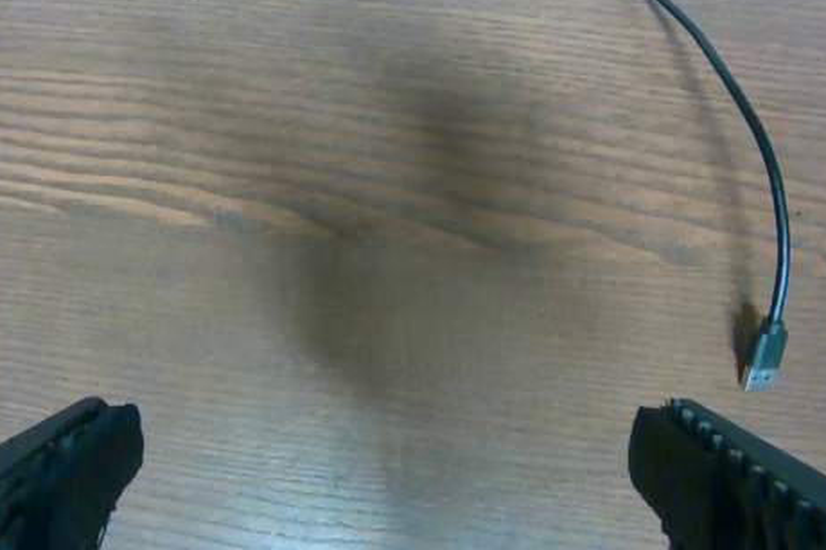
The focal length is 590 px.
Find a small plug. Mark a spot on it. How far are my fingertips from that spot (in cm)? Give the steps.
Where the fingertips would meet: at (384, 434), depth ~ 9.5 cm
Small plug: at (767, 353), depth ~ 25.9 cm
Forward = object depth - fingertip depth = 25.9 - 9.5 = 16.4 cm
Right of the fingertips ~ 17.0 cm
Down from the fingertips ~ 2.2 cm
Straight-line distance = sqrt(forward**2 + right**2 + down**2) = sqrt(16.4**2 + 17.0**2 + 2.2**2) = 23.7 cm
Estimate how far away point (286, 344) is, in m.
0.270
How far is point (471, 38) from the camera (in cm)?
32.5
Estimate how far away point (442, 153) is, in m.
0.302
